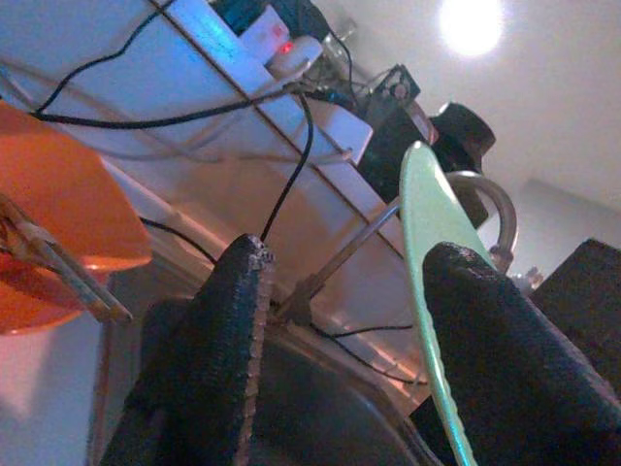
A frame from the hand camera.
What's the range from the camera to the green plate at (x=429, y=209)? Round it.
22 cm.

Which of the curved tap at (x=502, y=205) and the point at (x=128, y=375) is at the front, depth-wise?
The point at (x=128, y=375).

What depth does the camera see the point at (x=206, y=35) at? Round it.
41 cm.

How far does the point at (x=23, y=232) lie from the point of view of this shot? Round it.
21 cm.

